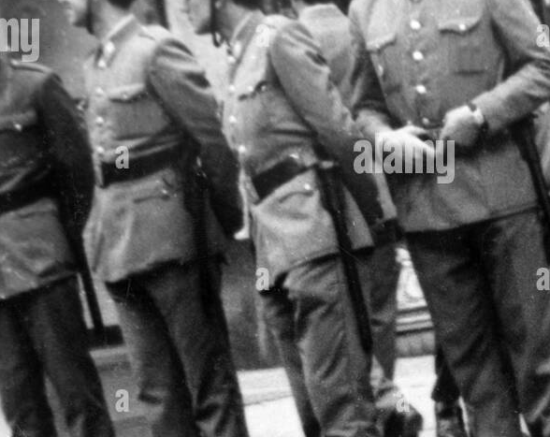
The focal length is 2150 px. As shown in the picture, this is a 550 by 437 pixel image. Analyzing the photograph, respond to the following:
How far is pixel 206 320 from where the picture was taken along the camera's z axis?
772cm

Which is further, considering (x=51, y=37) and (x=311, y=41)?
(x=51, y=37)

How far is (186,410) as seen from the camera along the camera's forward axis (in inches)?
307

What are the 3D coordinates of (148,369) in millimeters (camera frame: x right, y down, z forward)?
(-453, 539, 7749)

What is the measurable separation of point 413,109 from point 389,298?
62.2 inches

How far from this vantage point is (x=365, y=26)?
730 centimetres

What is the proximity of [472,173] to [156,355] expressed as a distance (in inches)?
56.8

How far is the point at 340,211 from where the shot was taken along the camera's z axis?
23.7ft

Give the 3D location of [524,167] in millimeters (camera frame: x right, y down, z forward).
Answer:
(827, -168, 7103)

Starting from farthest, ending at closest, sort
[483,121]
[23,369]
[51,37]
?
1. [51,37]
2. [23,369]
3. [483,121]

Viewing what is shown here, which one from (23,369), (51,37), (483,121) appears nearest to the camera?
(483,121)

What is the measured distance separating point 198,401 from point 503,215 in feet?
4.58

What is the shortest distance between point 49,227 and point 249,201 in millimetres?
980

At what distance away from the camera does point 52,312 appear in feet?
26.5

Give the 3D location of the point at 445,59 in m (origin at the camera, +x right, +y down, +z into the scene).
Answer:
(0.56, -0.52, 7.07)

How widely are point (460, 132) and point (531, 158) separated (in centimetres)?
33

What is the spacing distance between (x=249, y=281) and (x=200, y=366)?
4.72m

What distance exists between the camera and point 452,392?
28.9ft

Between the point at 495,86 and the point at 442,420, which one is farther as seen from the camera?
the point at 442,420

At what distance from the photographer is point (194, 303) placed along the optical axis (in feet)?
25.2

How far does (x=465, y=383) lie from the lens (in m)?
7.14

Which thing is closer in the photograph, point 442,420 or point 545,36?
point 545,36

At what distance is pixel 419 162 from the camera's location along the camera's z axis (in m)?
7.03
